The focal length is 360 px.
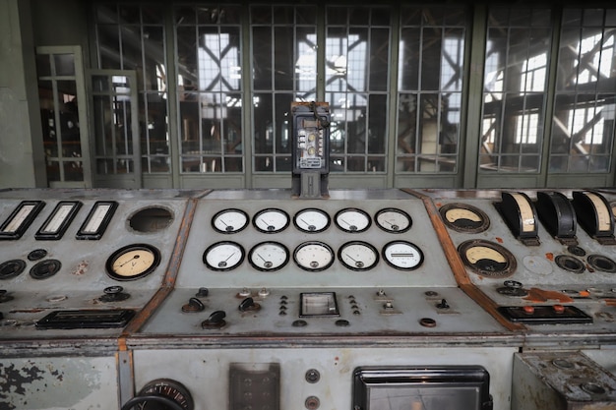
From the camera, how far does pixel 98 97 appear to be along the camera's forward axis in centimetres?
493

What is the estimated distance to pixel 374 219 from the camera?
1764 millimetres

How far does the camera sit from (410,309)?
1294mm

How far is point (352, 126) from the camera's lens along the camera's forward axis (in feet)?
17.6

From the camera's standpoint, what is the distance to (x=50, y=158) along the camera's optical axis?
4.50m

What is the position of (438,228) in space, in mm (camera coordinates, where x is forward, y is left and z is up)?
(1710, -617, -112)

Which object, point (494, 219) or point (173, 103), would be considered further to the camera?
point (173, 103)

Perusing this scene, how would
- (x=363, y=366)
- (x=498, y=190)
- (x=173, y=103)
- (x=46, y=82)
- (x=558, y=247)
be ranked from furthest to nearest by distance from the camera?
(x=173, y=103)
(x=46, y=82)
(x=498, y=190)
(x=558, y=247)
(x=363, y=366)

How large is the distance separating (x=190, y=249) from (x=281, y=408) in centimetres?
79

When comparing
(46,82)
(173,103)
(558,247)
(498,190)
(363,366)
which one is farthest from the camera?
(173,103)

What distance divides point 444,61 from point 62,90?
5126 mm

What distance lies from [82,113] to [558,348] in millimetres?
5082

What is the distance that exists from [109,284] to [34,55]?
4.23 meters

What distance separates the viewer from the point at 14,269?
4.90 feet

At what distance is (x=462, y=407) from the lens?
43.9 inches

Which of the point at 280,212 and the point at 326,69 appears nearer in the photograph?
the point at 280,212

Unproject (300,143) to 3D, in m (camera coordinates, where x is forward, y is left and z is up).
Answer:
(1.88, 0.04, 0.32)

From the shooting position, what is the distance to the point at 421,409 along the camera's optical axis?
111 centimetres

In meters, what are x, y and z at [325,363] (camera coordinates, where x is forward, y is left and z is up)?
(1.11, -0.05, -0.49)

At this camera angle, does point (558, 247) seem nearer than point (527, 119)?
Yes

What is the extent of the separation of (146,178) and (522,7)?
19.7 ft

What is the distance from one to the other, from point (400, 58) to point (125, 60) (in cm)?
397

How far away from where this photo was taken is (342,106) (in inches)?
210
